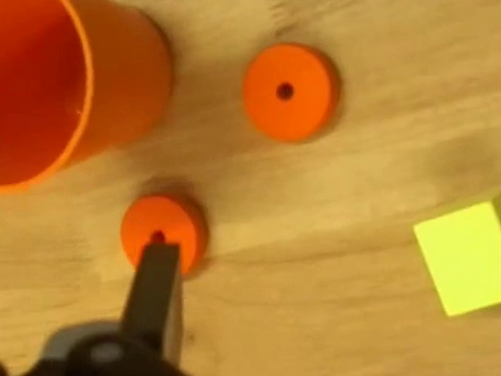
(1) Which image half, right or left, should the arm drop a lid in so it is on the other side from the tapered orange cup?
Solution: right
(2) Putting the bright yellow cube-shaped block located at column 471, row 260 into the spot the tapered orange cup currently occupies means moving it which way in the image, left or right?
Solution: left
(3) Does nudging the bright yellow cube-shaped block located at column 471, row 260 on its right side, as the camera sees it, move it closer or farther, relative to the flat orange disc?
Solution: closer
